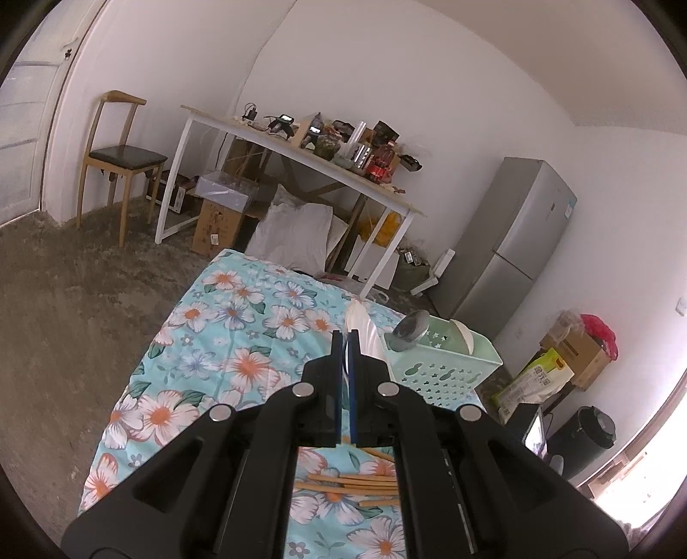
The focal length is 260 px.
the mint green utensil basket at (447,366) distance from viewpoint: 0.288 m.
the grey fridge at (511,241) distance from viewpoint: 1.778 m.
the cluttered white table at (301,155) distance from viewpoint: 0.984 m.
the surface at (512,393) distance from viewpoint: 1.244 m.
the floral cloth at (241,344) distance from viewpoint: 0.303 m.
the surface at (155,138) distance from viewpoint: 1.254 m.
